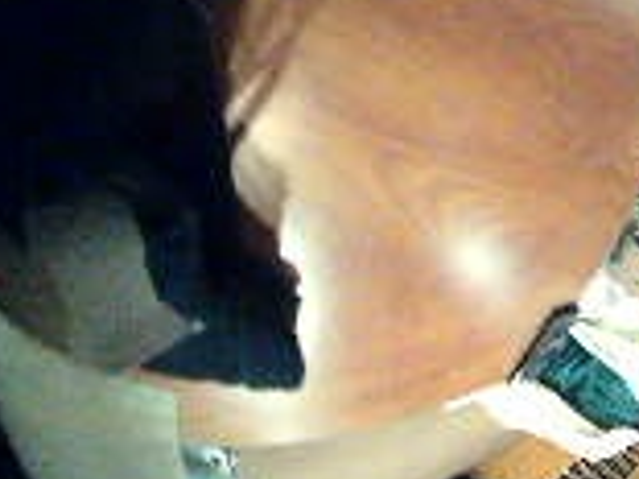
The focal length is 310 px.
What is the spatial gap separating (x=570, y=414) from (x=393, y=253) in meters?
0.83

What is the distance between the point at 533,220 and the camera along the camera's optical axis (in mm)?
224

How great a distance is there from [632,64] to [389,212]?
0.848 feet

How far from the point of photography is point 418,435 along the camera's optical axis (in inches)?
91.34

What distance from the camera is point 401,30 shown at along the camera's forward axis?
131 millimetres

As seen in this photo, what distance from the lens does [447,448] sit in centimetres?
271.7

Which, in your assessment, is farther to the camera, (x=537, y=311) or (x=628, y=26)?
(x=537, y=311)

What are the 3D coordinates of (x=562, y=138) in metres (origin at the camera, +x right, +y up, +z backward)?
(0.181, 0.077, -0.179)

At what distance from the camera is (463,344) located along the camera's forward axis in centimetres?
30.2

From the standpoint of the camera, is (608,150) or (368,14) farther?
(608,150)

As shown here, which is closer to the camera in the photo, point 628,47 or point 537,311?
point 628,47

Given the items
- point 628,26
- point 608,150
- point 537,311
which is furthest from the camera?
point 537,311

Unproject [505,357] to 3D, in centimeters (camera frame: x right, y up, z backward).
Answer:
(22.0, -16.6, -35.3)

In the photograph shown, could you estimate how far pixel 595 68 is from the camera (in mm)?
144

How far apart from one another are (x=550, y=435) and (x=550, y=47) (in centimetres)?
97.2

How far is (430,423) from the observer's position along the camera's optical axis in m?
2.26

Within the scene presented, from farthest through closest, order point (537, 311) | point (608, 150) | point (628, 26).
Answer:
point (537, 311) → point (608, 150) → point (628, 26)

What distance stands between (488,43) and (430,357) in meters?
0.28

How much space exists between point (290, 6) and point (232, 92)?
4.5 centimetres

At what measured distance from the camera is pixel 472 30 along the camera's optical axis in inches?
5.16

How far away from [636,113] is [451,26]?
9.61 inches

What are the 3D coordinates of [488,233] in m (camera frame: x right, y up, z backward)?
(0.127, 0.001, -0.219)

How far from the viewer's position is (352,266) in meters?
0.21
